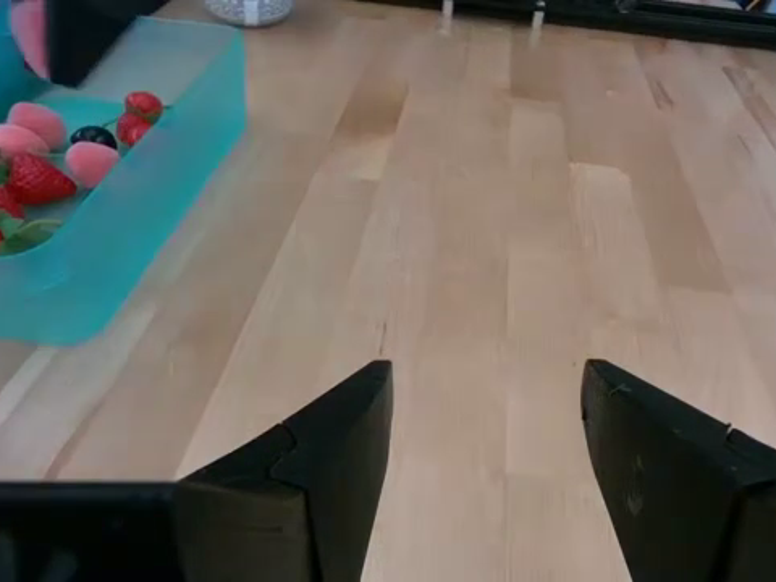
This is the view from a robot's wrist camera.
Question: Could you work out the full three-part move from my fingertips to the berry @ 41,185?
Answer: 0.26 meters left, 0.01 meters up, 0.22 meters forward

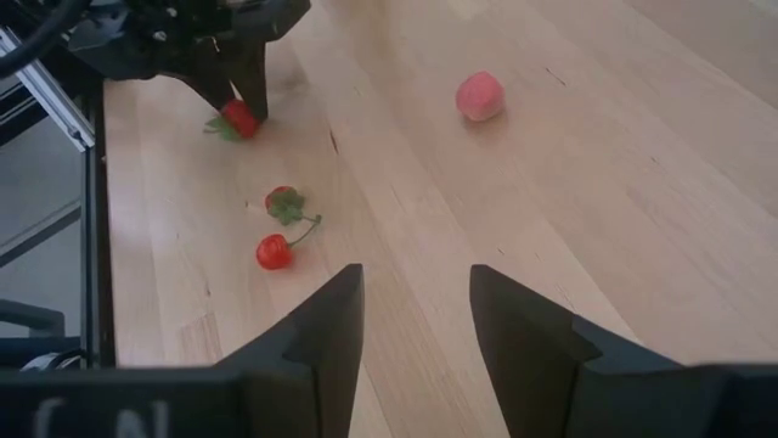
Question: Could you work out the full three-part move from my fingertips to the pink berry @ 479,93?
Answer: 0.05 meters right, 0.04 meters up, 0.18 meters forward

